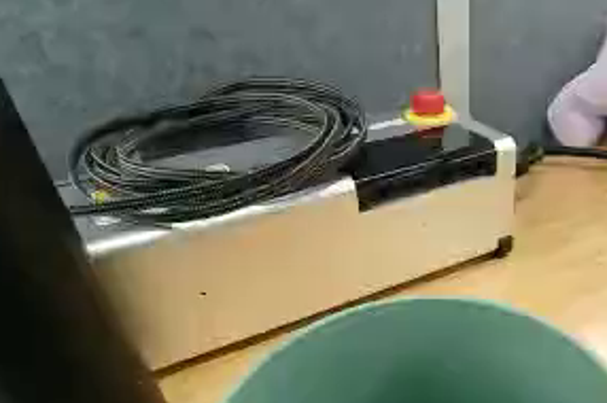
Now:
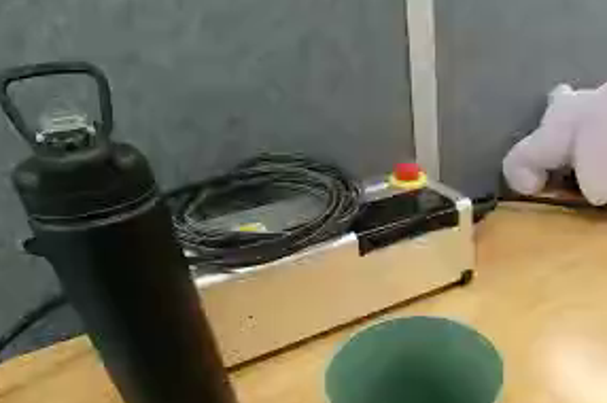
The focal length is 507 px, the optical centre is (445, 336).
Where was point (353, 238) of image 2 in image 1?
[349, 186]
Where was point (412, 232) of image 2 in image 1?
[432, 180]
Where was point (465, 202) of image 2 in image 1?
[507, 142]
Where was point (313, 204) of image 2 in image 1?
[298, 141]
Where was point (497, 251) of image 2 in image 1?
[544, 214]
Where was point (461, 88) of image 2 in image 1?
[501, 6]
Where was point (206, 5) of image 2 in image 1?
out of view
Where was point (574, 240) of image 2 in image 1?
out of view
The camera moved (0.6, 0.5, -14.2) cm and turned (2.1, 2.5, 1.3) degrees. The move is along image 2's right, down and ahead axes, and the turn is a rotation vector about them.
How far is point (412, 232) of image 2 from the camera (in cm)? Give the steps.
Match in image 1: (432, 180)
Lens distortion: small
Corrected for the turn = (432, 180) rotated by (-2.1, -2.5, -1.3) degrees = (407, 200)
Shift in y = 200 − 232 = -32 px
Pixels from centre = 200 − 336 = -136 px
Depth = (focal length × move down − pixels from centre × move ahead) ÷ shift = (507 × 0.5 − (-136) × (-14.2)) ÷ (-32) = (253.5 − 1931.2) ÷ (-32) = -1677.7 ÷ (-32) = 52.4 cm
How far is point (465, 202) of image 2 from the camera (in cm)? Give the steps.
Match in image 1: (507, 142)
Lens distortion: small
Corrected for the turn = (507, 142) rotated by (-2.1, -2.5, -1.3) degrees = (480, 163)
Shift in y = 163 − 202 = -39 px
Pixels from centre = 163 − 336 = -173 px
Depth = (focal length × move down − pixels from centre × move ahead) ÷ shift = (507 × 0.5 − (-173) × (-14.2)) ÷ (-39) = (253.5 − 2456.6) ÷ (-39) = -2203.1 ÷ (-39) = 56.5 cm
